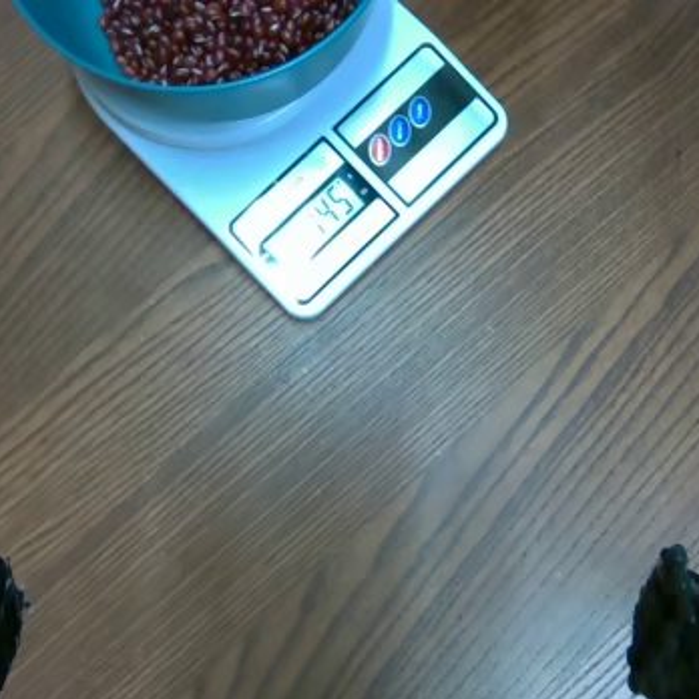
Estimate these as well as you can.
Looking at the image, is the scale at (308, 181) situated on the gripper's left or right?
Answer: Left
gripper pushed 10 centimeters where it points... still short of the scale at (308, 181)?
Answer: Yes
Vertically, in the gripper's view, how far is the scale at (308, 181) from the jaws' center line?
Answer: Up: 1.0 centimeters
